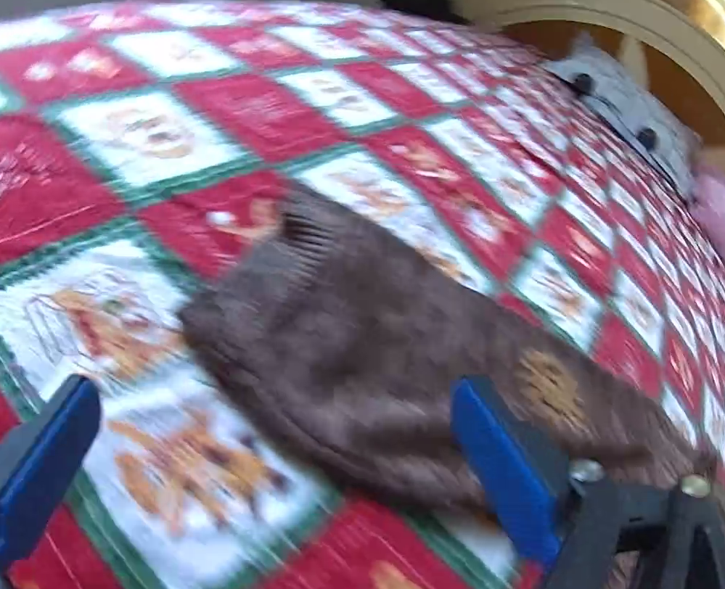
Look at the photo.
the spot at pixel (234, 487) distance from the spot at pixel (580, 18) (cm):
179
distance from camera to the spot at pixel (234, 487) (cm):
14
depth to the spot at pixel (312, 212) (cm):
22
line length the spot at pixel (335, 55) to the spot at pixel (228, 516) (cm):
44
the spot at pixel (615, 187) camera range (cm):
68
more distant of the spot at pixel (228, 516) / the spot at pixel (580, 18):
spot at pixel (580, 18)
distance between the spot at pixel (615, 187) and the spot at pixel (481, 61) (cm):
36
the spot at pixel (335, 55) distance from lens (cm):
42
